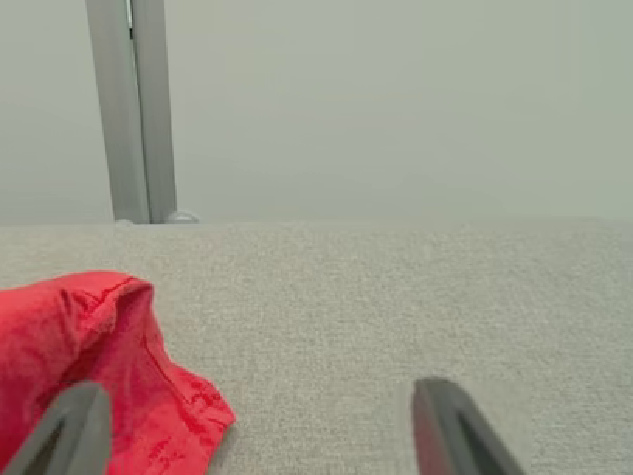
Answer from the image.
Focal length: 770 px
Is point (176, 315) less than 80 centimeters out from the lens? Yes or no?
yes

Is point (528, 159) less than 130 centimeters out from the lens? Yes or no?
yes

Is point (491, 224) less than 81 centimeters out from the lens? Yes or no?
yes

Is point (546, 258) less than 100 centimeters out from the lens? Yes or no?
yes

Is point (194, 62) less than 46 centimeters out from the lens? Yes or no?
no

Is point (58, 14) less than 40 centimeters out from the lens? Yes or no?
no

